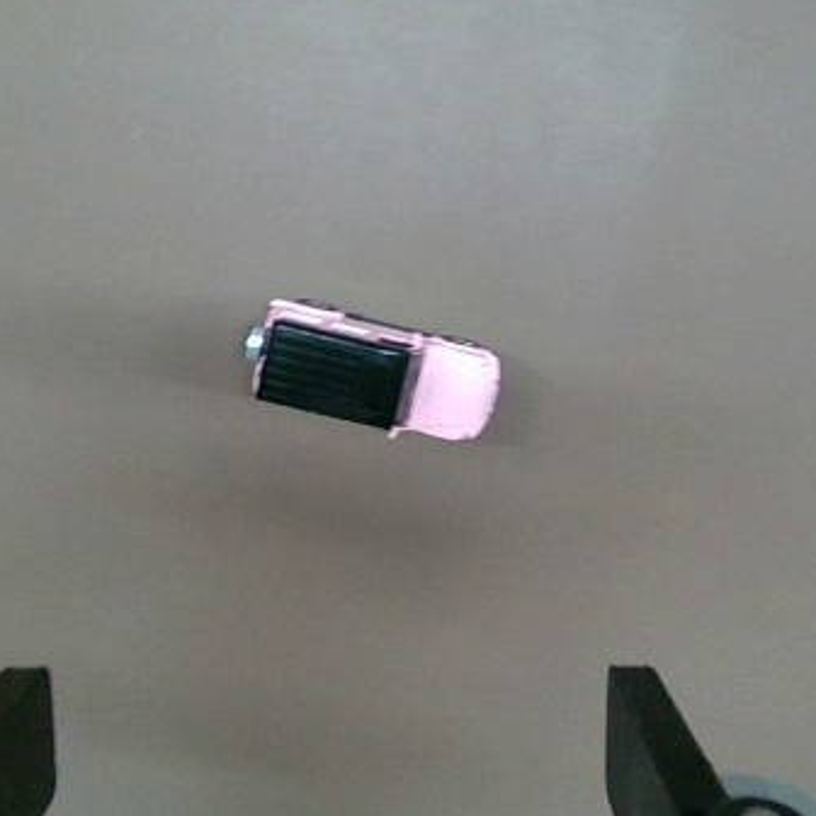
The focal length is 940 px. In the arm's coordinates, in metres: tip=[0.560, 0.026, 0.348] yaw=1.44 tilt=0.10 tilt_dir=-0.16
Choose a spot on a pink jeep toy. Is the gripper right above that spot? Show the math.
Pink jeep toy: pixel (326, 360)
Going straight down, the gripper lands at: (372, 332)
Gap right in the image ≈ -0.024 m
Gap up in the image ≈ -0.011 m
Image right, in the arm's axes = (cos(yaw), sin(yaw)) = (cos(1.44), sin(1.44)) = (0.130, 0.991)
Image up, in the arm's axes = (-sin(yaw), cos(yaw)) = (-0.991, 0.130)
Move = gap right · image right + gap up · image up = -0.024 · (0.130, 0.991) + (-0.011) · (-0.991, 0.130) = (0.008, -0.025) m
Goal = tip + move = (0.560, 0.026) + (0.008, -0.025) = (0.568, 0.001) m
Length of the move = √(0.008² + (-0.025)²) = 0.026 m
Lined up (within 0.02 m)? 0.026 ≥ 0.02, so no
